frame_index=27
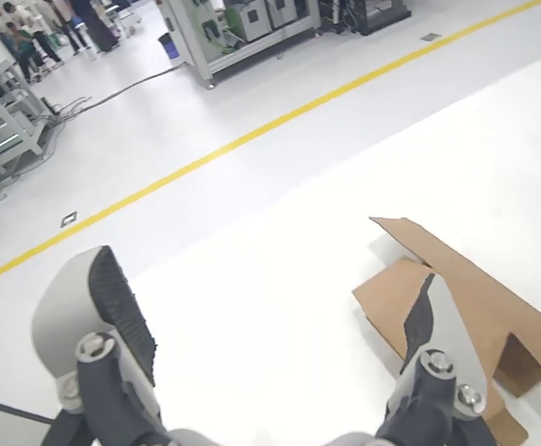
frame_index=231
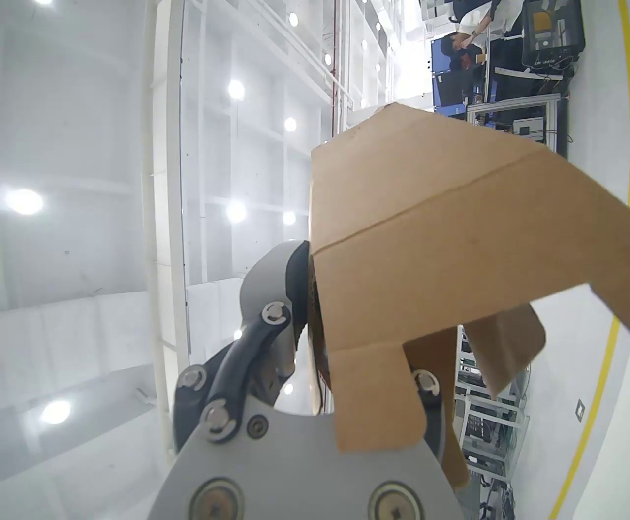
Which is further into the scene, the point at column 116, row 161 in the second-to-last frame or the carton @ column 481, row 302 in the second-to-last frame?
the point at column 116, row 161 in the second-to-last frame
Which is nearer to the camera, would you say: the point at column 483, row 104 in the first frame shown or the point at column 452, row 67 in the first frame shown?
the point at column 483, row 104 in the first frame shown
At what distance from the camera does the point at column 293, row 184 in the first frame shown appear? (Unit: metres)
approximately 1.60 m
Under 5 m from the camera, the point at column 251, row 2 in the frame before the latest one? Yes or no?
yes
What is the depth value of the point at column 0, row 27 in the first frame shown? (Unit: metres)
approximately 5.81 m
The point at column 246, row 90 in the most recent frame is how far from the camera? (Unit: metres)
approximately 4.34 m
